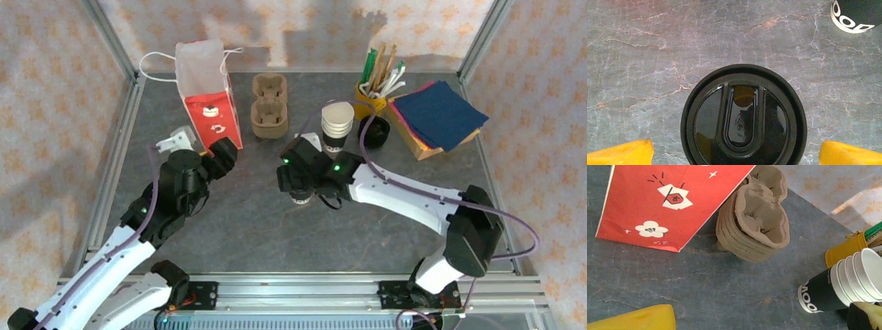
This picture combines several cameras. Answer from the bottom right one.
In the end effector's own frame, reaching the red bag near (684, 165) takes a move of 6.9 cm left, 3.5 cm up and 14.0 cm forward.
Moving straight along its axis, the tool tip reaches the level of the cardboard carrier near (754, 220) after 30.9 cm.
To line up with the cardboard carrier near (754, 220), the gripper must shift left.
